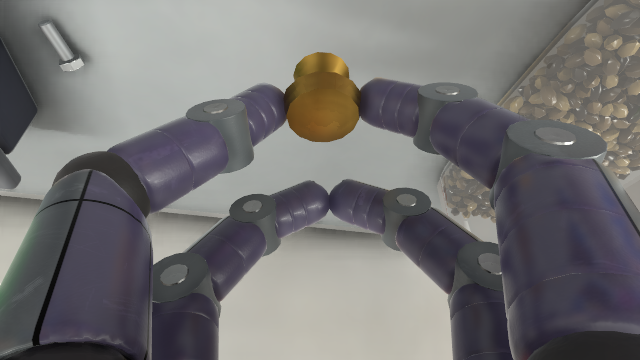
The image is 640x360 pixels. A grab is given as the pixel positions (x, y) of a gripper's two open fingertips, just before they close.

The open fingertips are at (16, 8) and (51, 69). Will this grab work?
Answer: No

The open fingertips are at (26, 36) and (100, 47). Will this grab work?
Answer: No

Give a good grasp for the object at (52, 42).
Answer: [[27, 46], [105, 45]]

